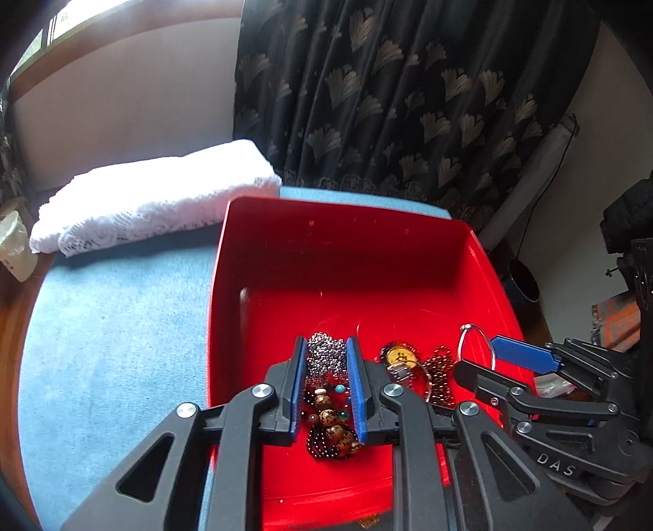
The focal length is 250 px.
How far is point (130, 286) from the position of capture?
18.3 centimetres

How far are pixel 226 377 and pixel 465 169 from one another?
3.566 ft

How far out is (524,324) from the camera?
90.7cm

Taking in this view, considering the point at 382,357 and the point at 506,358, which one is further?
the point at 382,357

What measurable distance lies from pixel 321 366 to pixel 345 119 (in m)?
0.688

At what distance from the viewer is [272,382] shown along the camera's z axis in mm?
86

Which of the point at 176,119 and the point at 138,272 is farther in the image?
the point at 176,119

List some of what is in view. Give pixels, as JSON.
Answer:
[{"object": "silver mesh chain", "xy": [325, 354]}, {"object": "blue cloth-covered worktop", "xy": [102, 326]}]

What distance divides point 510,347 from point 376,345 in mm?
115

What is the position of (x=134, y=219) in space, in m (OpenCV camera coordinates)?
(-0.189, -0.057, 0.188)

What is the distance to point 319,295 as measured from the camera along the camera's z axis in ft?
0.750

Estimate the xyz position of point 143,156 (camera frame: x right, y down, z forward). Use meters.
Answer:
(-0.652, -0.432, 0.636)

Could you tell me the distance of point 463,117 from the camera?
0.631m

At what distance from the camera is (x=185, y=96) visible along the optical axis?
1.670ft

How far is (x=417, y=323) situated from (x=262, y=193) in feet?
0.660

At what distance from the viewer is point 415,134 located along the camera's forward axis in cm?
76.3

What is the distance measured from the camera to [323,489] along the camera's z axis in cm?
13.3

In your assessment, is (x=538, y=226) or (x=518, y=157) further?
(x=538, y=226)
